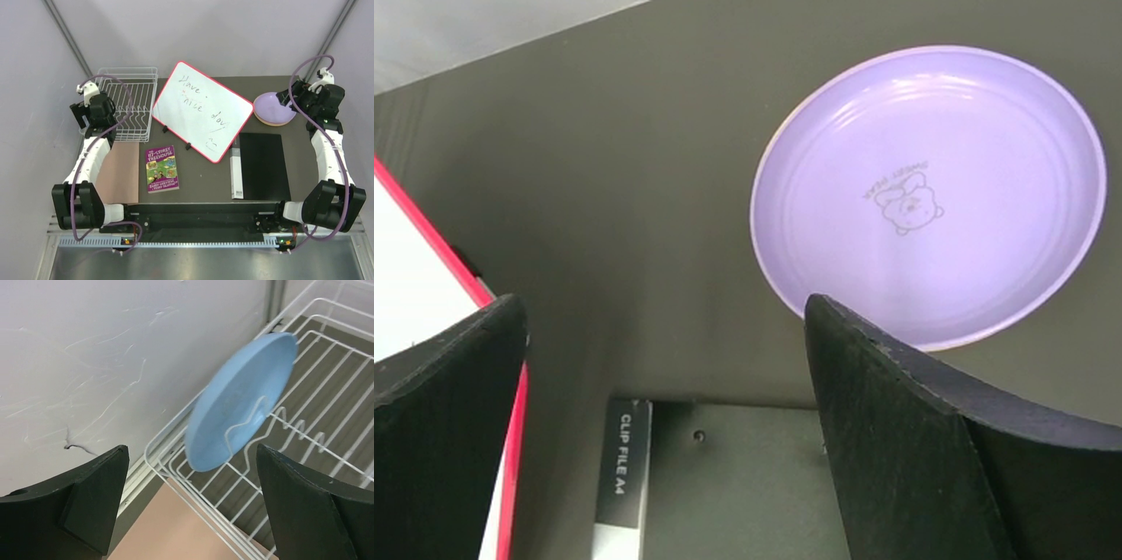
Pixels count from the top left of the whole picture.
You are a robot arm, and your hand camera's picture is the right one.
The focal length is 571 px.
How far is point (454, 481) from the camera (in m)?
0.100
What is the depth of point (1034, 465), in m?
0.055
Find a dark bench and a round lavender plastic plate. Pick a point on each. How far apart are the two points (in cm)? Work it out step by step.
Dark bench: at (650, 167), depth ~ 48.4 cm
Round lavender plastic plate: at (926, 196), depth ~ 35.5 cm
Gap in the image plane ~ 18.2 cm
Depth gap = 48.4 - 35.5 = 12.9 cm
Straight-line distance = sqrt(gap in the image plane**2 + depth gap**2) = sqrt(18.2**2 + 12.9**2) = 22.3 cm
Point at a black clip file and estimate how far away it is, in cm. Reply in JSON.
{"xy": [624, 469], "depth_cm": 39.6}
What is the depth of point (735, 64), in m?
0.478
